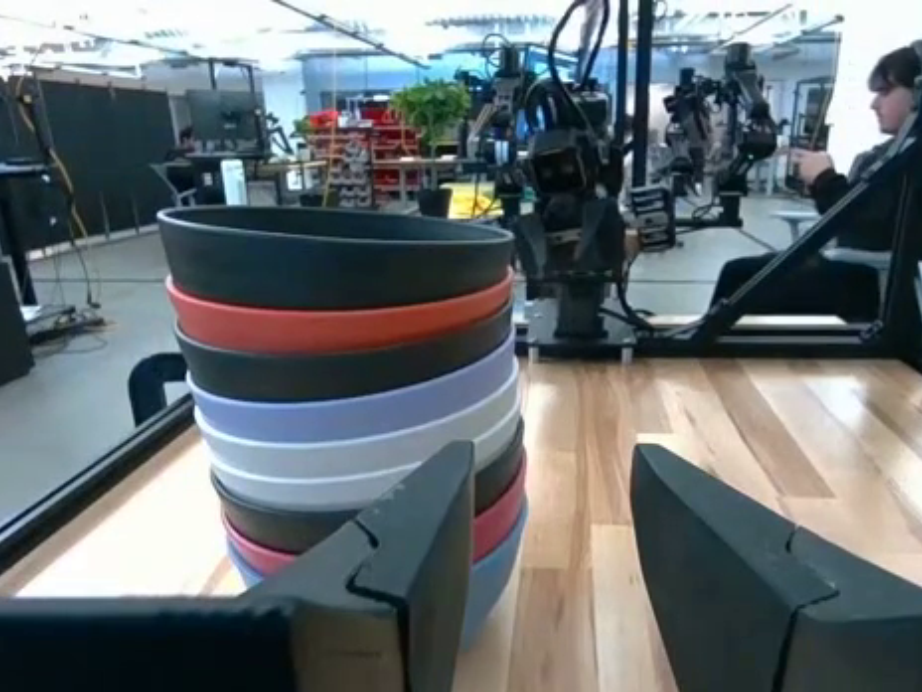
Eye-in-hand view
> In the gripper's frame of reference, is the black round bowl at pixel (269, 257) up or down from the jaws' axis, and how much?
Up by 1.5 cm
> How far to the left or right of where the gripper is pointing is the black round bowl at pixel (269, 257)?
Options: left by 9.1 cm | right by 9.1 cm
left by 9.1 cm
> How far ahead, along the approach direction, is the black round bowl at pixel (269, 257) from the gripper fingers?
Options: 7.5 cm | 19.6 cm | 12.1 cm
12.1 cm
